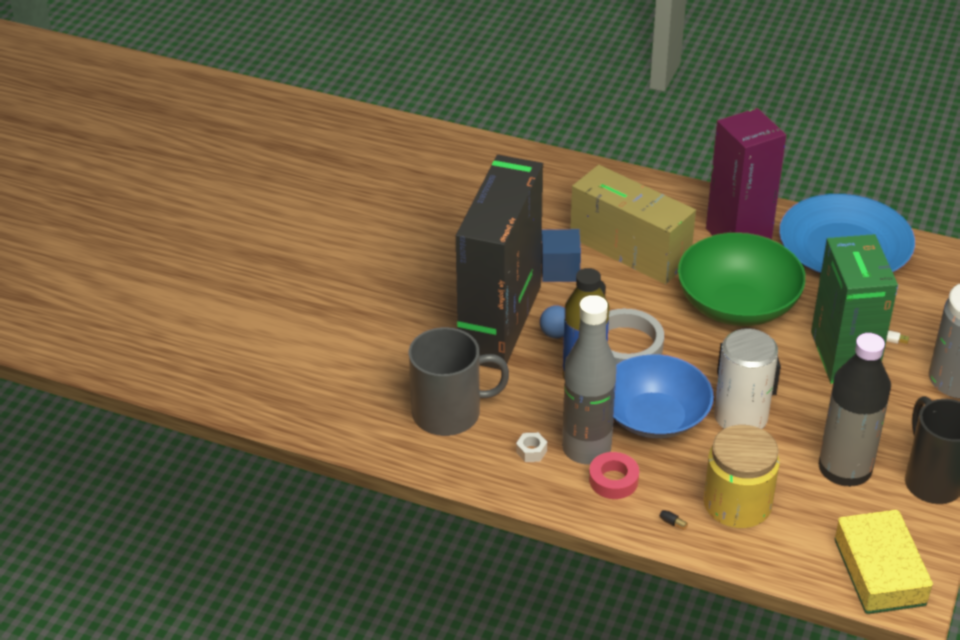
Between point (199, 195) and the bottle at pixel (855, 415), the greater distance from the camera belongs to point (199, 195).
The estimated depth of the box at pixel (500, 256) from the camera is 2.00 m.
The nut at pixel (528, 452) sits 2.00 m from the camera.
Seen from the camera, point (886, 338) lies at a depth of 2.06 m.
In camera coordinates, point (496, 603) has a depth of 3.01 m.
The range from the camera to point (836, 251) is 2.05 m.
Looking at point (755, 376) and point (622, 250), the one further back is point (622, 250).
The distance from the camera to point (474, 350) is 2.03 m.
